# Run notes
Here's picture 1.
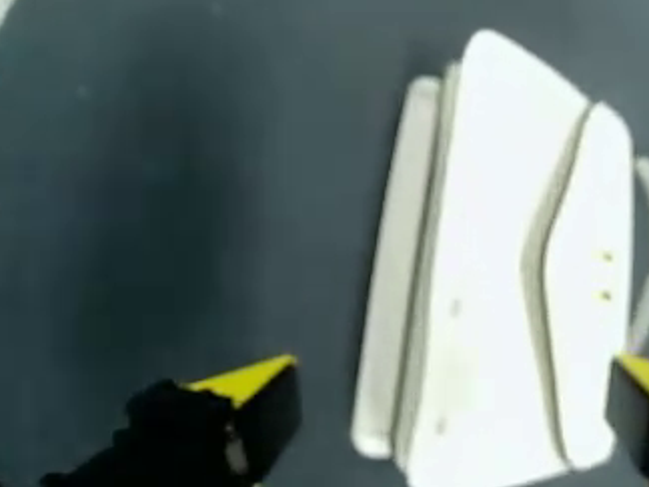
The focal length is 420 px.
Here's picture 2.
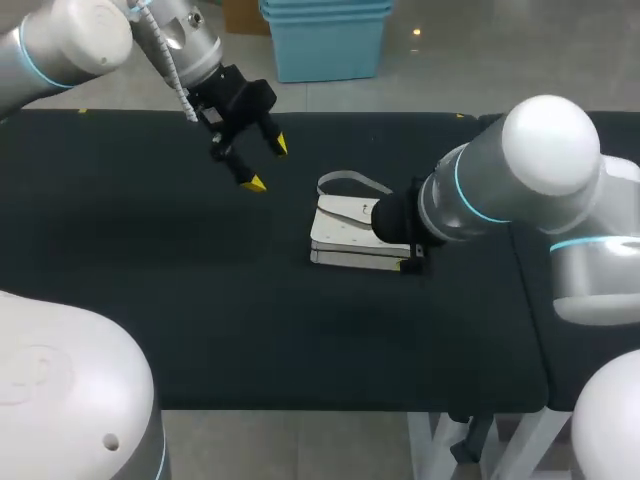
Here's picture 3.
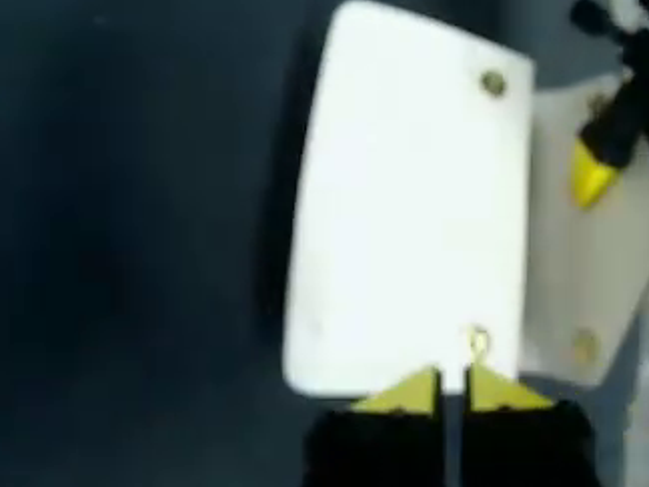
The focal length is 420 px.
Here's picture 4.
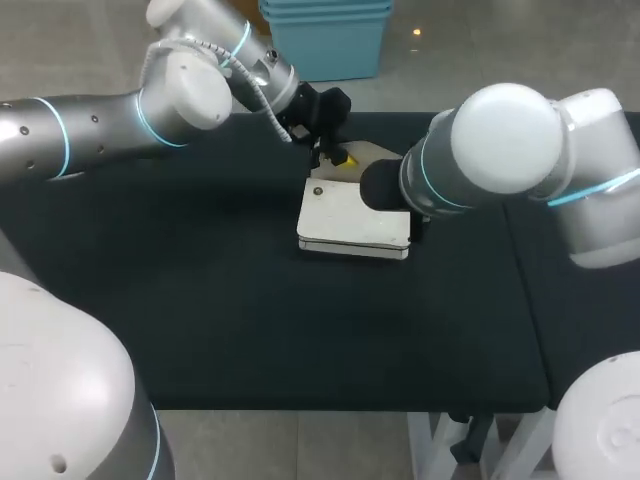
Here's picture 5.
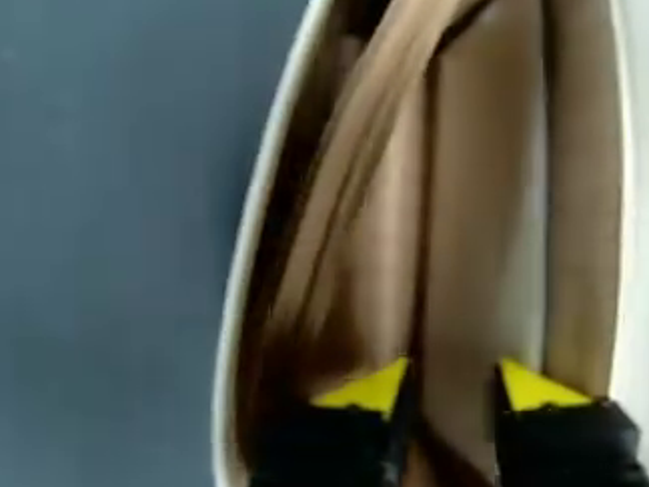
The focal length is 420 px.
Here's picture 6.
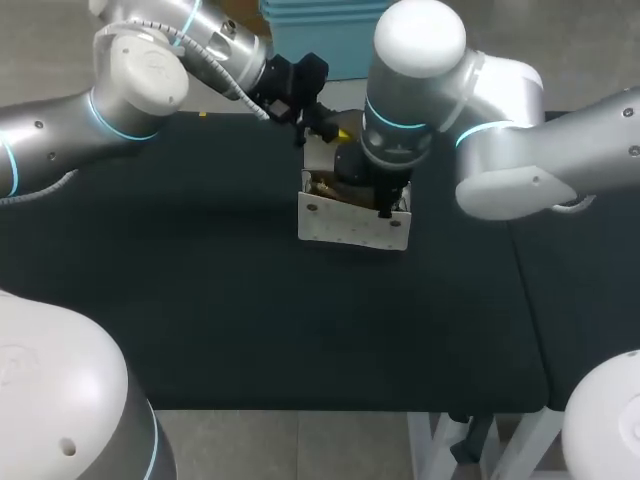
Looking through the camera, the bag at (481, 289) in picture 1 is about 15.4 centimeters away.
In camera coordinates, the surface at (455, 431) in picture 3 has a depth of 29.7 centimeters.
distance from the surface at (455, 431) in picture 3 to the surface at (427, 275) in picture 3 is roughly 16.3 centimeters
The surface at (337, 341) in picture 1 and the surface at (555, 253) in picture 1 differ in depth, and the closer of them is the surface at (555, 253) in picture 1.
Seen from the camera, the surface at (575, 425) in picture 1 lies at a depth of 15.7 centimeters.
